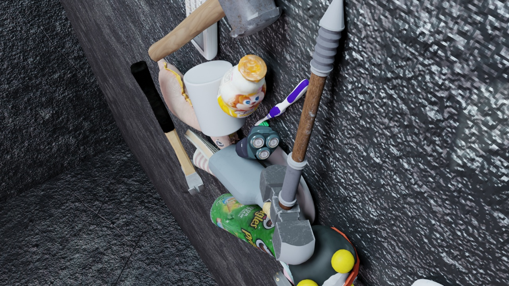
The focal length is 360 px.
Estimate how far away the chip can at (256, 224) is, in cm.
65.0
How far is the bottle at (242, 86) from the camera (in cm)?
49.2
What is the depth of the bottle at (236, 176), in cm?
62.0
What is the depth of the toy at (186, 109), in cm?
74.2
